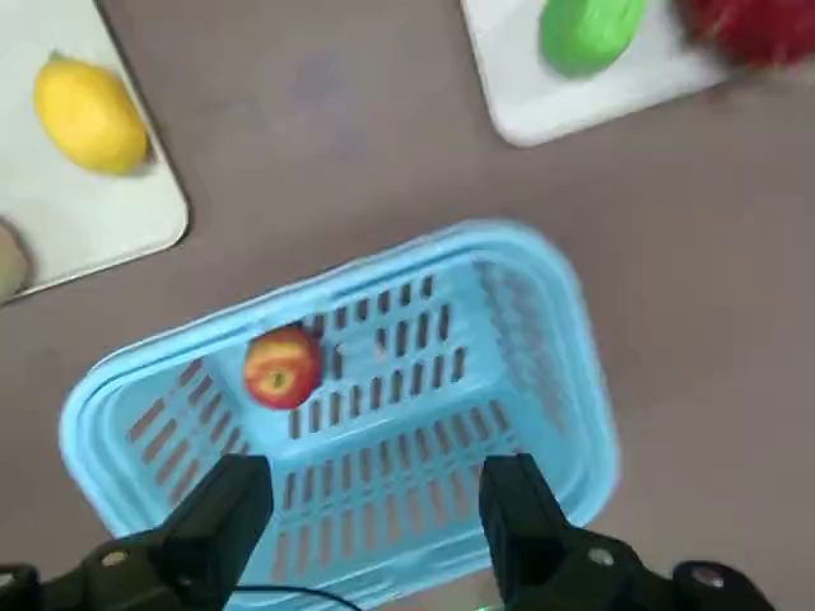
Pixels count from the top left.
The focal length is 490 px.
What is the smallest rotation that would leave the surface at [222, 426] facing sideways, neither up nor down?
4 degrees.
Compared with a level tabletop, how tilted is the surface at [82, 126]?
6 degrees.
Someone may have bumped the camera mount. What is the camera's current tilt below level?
72 degrees.
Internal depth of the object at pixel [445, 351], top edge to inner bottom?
17.8 centimeters.
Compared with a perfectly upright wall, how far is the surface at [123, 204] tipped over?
89 degrees.
